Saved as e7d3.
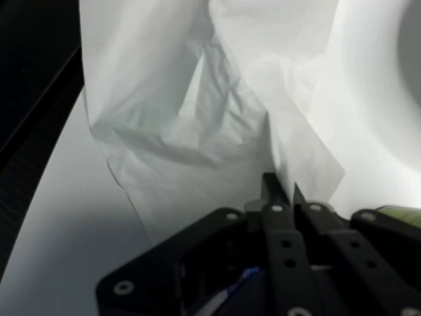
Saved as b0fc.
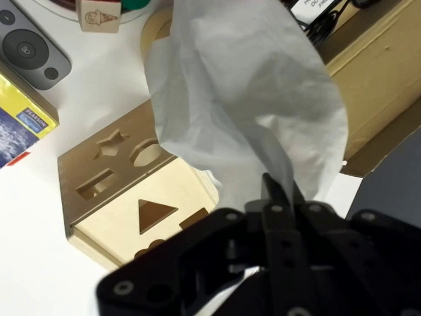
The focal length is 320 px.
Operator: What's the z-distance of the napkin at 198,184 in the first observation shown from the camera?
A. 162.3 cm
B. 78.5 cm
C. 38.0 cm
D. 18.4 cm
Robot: D. 18.4 cm
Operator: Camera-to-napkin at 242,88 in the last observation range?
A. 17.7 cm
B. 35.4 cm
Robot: A. 17.7 cm
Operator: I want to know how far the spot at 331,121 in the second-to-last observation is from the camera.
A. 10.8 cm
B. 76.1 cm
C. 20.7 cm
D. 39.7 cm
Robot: C. 20.7 cm
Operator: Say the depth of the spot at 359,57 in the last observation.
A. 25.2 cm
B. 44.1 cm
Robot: B. 44.1 cm
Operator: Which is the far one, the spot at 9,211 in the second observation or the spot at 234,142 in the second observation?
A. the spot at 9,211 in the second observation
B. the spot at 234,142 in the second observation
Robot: A. the spot at 9,211 in the second observation
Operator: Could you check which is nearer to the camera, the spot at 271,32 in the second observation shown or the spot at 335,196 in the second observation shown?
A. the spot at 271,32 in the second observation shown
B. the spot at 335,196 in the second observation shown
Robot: A. the spot at 271,32 in the second observation shown
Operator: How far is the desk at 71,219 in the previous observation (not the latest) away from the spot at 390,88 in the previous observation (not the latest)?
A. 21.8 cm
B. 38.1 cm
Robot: A. 21.8 cm
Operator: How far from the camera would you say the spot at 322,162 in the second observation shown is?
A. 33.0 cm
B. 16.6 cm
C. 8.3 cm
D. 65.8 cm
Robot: B. 16.6 cm
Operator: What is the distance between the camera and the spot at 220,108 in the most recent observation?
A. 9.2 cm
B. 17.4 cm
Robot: B. 17.4 cm
